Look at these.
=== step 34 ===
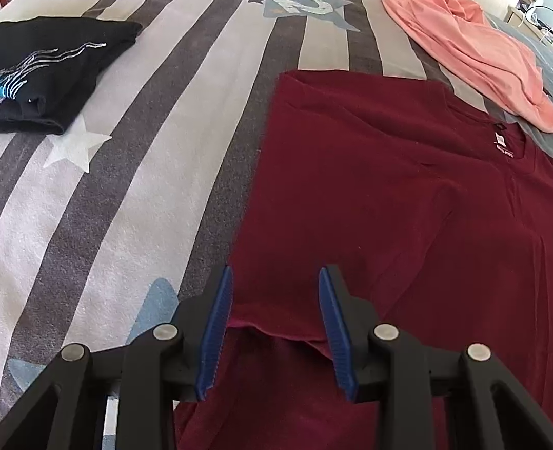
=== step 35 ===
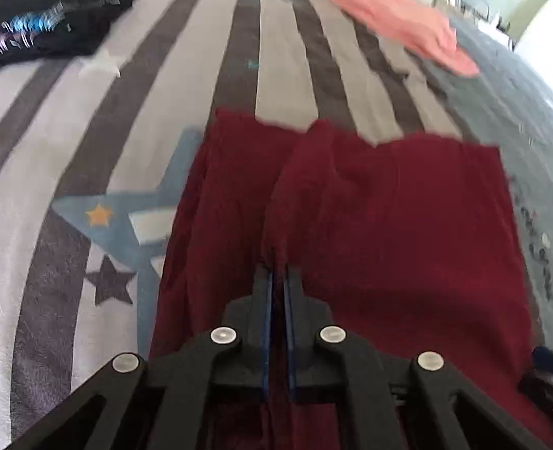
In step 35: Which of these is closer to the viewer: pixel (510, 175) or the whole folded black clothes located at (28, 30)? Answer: whole folded black clothes located at (28, 30)
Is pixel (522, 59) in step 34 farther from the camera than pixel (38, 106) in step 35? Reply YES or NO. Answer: YES.
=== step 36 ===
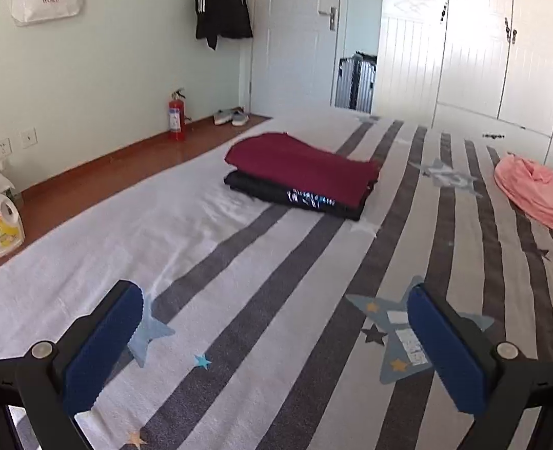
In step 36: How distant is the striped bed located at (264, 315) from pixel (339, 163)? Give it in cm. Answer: 36.6
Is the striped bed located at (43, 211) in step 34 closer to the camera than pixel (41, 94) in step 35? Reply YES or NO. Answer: YES.
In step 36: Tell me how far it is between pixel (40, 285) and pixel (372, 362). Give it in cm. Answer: 45.3
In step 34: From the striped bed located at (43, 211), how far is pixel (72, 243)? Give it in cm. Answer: 4.0
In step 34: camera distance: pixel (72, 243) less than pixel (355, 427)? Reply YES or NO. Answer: NO.
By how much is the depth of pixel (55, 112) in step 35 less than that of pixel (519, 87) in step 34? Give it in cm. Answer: 14.8
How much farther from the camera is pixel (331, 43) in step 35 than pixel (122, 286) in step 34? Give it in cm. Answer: 21.9
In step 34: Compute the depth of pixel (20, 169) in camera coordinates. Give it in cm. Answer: 19.7
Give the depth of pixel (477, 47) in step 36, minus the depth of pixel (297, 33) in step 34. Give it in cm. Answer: 94.1
